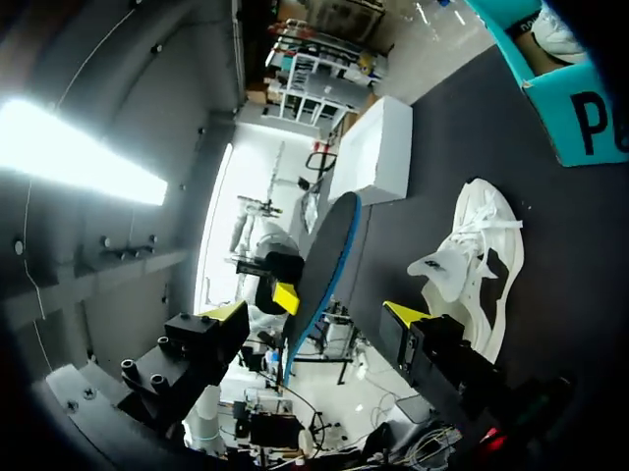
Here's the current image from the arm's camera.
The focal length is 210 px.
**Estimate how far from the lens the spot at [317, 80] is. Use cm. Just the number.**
270.9

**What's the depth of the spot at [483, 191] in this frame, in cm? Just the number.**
21.4

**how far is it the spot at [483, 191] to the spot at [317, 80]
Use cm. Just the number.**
344.4

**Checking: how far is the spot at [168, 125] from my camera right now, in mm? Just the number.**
2639

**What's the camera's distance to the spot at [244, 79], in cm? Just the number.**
359.4

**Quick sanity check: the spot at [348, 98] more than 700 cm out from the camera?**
No.

